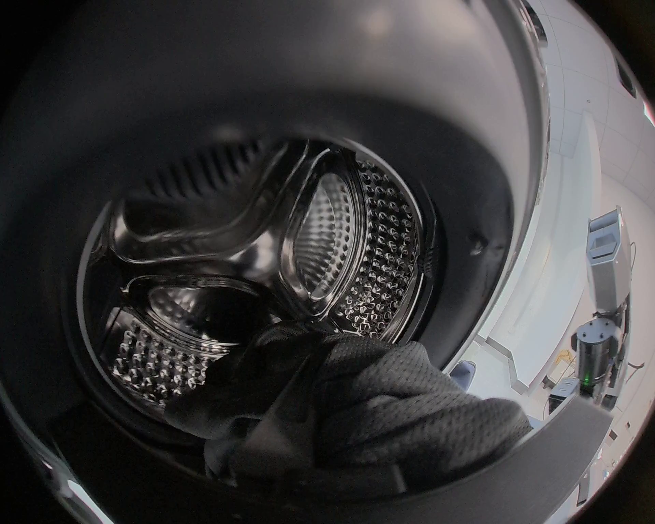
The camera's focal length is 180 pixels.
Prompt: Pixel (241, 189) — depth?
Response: Approx. 24.9 centimetres.

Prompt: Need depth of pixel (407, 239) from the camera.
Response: Approx. 32.0 centimetres.

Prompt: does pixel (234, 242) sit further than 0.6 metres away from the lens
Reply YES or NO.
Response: NO.

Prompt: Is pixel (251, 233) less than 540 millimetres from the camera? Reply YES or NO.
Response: YES.

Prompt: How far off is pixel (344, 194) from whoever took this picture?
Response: Approx. 37.9 centimetres.

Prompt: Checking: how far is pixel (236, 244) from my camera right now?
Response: Approx. 26.7 centimetres.

